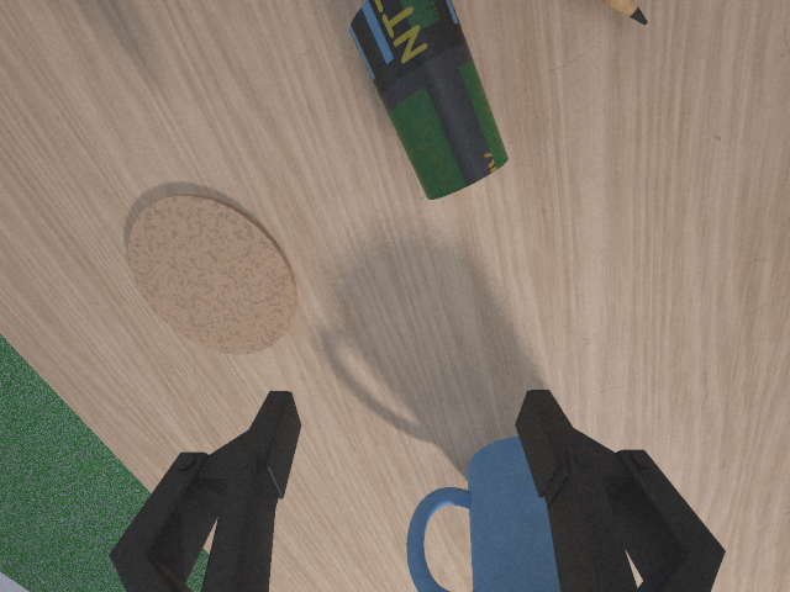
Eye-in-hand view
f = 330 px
Input: Give me the range from the camera to the mug at (495,526). In centimetres, please.
Output: 17.3
Input: Work out how far the gripper fingertips are from the battery at (430,91). In centimetres, please.
Output: 10.3
Input: In a straight line, how far is the spot at pixel (640,61) from the fingertips (centimetres)?
Output: 14.7
Input: fingertips to the coaster at (212,274), forward component along the gripper's pointing direction only (centimetres)?
Output: 8.4
